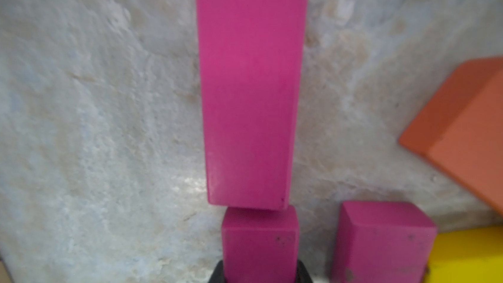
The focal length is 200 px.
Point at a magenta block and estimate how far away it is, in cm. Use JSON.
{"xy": [260, 251], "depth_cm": 7.2}
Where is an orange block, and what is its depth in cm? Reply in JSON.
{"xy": [498, 146], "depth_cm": 5.9}
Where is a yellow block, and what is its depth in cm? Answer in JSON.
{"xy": [492, 279], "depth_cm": 7.5}
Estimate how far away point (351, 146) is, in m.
0.077
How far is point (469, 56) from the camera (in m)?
0.064
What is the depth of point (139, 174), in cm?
8.7
